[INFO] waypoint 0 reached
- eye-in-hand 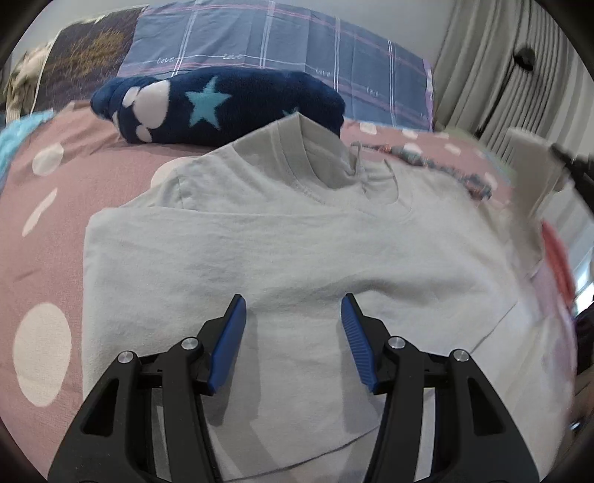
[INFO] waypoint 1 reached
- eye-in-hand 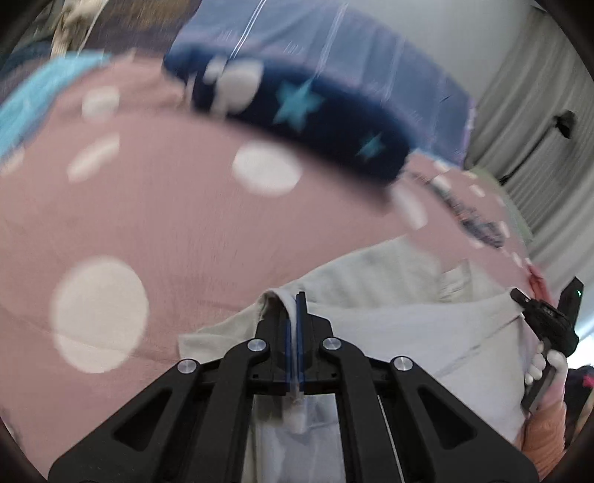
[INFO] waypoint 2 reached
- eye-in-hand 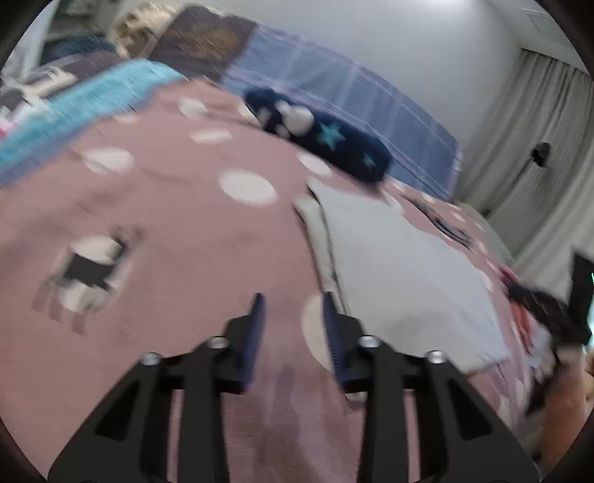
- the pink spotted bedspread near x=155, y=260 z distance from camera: 144 millimeters
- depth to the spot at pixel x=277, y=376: 122 millimeters
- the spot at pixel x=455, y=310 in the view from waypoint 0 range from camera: 140 millimeters
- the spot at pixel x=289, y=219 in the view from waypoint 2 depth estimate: 240 millimeters
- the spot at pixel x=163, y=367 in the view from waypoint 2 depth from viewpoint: 64 millimeters
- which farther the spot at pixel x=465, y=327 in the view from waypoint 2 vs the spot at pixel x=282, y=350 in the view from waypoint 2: The spot at pixel x=465, y=327 in the view from waypoint 2
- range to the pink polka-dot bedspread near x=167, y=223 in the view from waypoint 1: 137 millimeters
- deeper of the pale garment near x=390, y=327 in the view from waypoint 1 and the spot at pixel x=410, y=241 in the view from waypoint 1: The spot at pixel x=410, y=241 in the view from waypoint 1
